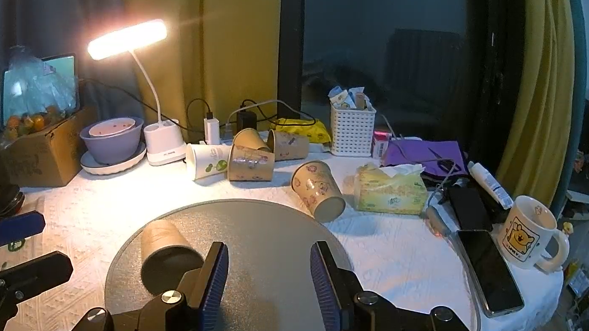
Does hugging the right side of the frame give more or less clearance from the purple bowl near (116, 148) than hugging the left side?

more

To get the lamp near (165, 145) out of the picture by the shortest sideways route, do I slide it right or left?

left

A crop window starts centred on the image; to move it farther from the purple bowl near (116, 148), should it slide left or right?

right

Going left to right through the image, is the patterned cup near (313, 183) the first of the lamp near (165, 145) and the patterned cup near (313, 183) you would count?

no

